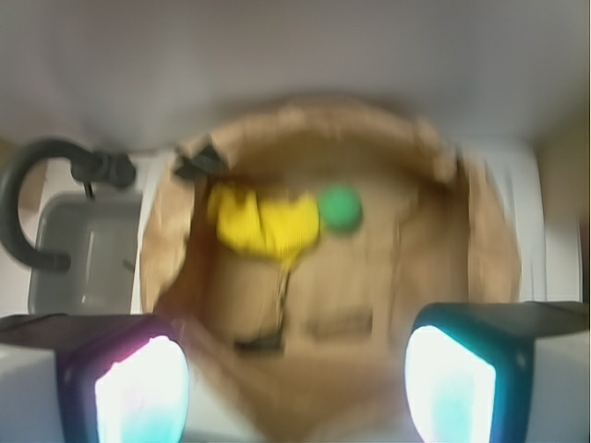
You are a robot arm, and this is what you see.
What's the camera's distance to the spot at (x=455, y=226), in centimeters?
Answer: 26.7 centimeters
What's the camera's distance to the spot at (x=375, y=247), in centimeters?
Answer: 29.1 centimeters
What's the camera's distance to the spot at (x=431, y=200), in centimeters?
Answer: 27.8 centimeters
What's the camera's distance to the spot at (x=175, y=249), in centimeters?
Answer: 20.8 centimeters
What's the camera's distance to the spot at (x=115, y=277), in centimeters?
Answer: 38.0 centimeters
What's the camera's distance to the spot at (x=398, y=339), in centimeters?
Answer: 27.1 centimeters
